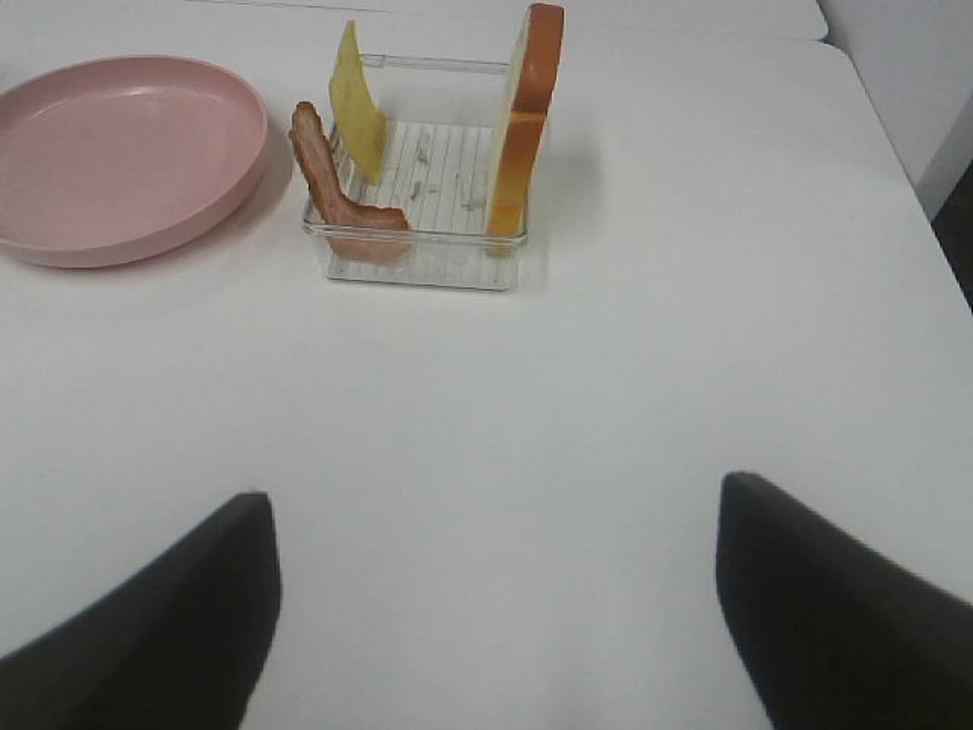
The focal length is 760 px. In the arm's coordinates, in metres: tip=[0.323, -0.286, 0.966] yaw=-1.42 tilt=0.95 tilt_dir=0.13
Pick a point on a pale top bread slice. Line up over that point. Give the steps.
Pale top bread slice: pixel (532, 76)
Going straight down, the gripper lands at: (455, 729)
Error right in the image ≈ 0.035 m
Error up in the image ≈ 0.302 m
Image right, in the arm's axes = (cos(yaw), sin(yaw)) = (cos(-1.42), sin(-1.42)) = (0.150, -0.989)
Image up, in the arm's axes = (-sin(yaw), cos(yaw)) = (0.989, 0.150)
Move = error right × image right + error up × image up = 0.035 × (0.150, -0.989) + 0.302 × (0.989, 0.150) = (0.304, 0.011) m
Target = tip + move = (0.323, -0.286) + (0.304, 0.011) = (0.627, -0.275) m
Length of the move = √(0.304² + 0.011²) = 0.304 m
Lined up already (within 0.02 m)? 0.304 ≥ 0.02, so no
